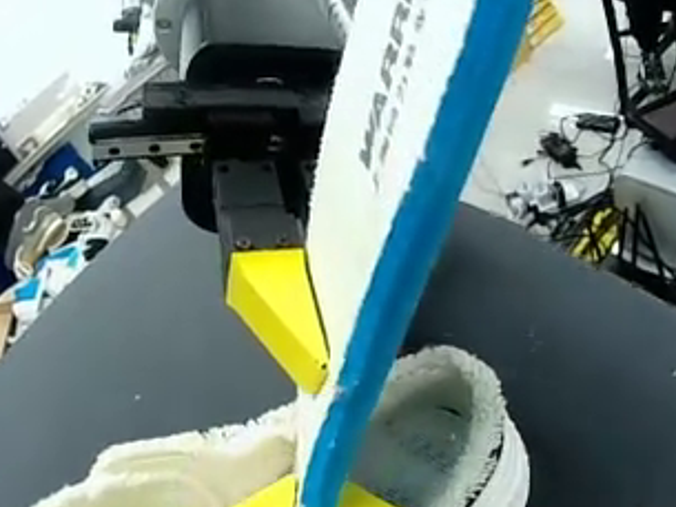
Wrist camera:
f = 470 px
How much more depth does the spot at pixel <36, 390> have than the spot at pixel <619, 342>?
210 mm
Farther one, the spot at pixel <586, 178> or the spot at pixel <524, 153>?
The spot at pixel <524, 153>
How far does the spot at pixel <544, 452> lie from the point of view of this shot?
161 mm
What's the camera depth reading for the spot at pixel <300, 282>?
125 mm
